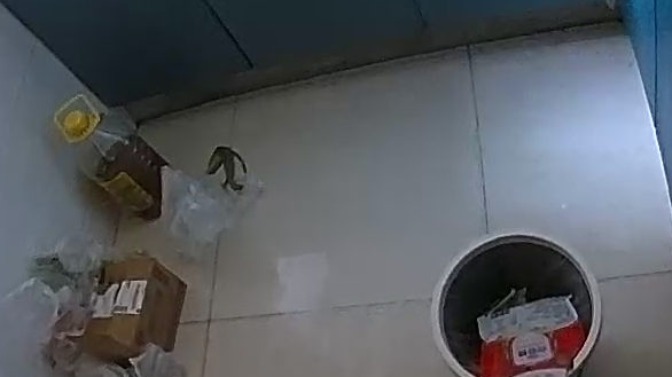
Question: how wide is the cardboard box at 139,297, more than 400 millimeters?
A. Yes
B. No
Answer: B

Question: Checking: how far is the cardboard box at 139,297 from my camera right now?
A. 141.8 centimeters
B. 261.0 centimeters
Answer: A

